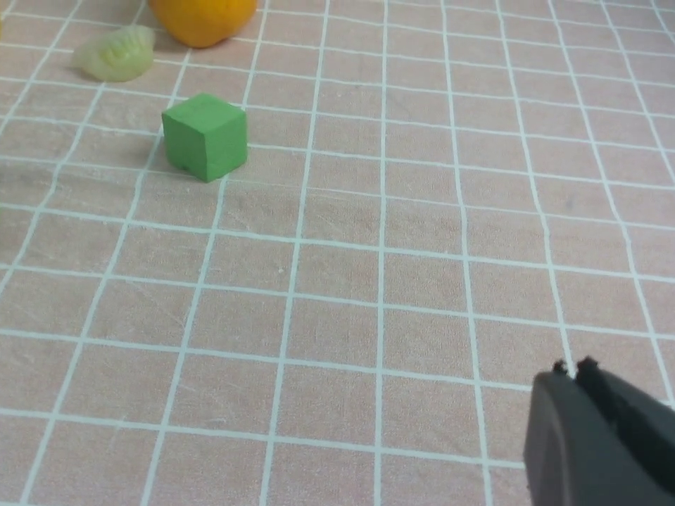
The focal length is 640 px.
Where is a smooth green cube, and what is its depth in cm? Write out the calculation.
Location: (204, 124)
Opposite edges: (202, 93), (210, 181)
Span in pixels = √((210 − 202)² + (181 − 93)²) = 88 px
True span ≈ 5.3 cm
Depth = focal length × true span ÷ span in pixels = 640 × 5.3 ÷ 88 = 38.5 cm
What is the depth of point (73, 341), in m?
0.301
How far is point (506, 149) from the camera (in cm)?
42.7
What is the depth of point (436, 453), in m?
0.280
